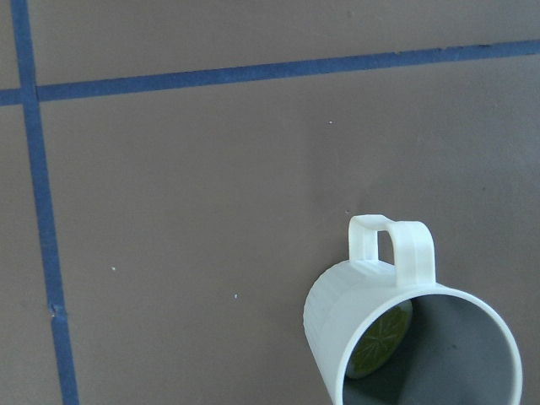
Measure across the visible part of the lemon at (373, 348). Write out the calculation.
Real size ≈ 6.0 cm
Opposite edges: (351, 378), (410, 301)
Size in the image = √((410 − 351)² + (378 − 301)²) = 97 px
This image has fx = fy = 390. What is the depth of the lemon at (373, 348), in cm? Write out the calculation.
Distance from the camera = focal length × real size ÷ size in the image = 390 × 6.0 ÷ 97 = 24.1 cm
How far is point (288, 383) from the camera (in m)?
0.256
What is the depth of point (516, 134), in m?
0.266
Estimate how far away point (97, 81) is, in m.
0.241
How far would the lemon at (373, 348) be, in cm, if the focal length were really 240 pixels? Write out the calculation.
Distance from the camera = focal length × real size ÷ size in the image = 240 × 6.0 ÷ 97 = 14.8 cm
